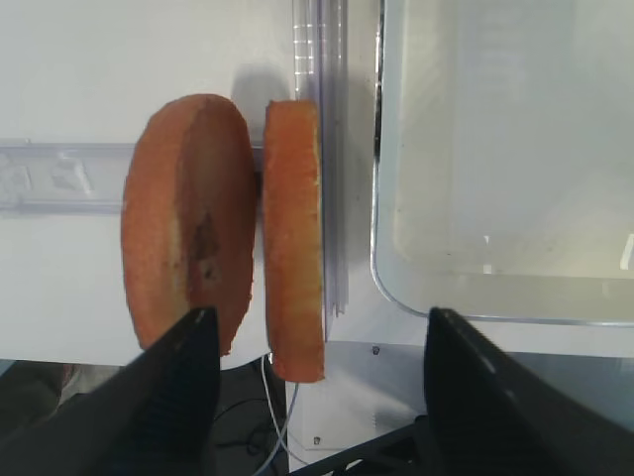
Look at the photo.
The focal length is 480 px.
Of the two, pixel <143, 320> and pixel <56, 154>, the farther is pixel <56, 154>.
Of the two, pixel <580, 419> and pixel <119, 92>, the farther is pixel <119, 92>.
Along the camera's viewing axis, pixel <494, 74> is 0.197 meters out.
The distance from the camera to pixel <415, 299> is 0.219 meters.
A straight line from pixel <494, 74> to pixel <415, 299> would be 0.101 meters long.
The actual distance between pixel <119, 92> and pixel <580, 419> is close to 0.208 meters.
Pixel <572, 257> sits 0.224 meters from the camera.
